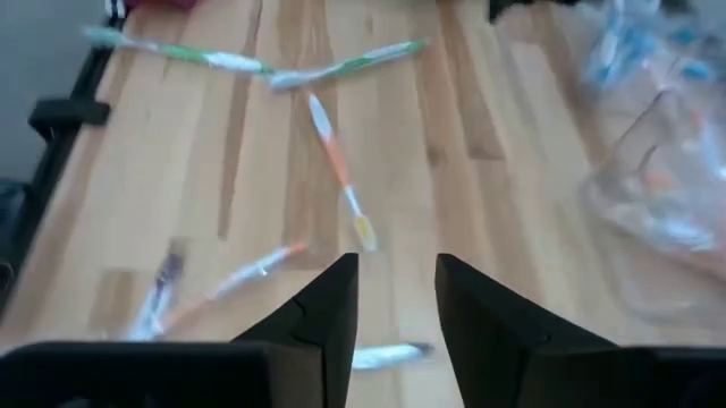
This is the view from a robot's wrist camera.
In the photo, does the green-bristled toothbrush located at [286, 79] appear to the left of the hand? yes
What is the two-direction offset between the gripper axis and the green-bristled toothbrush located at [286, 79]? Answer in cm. left 9.1 cm / up 4.4 cm
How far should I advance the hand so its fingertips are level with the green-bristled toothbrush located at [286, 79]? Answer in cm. 30.6 cm
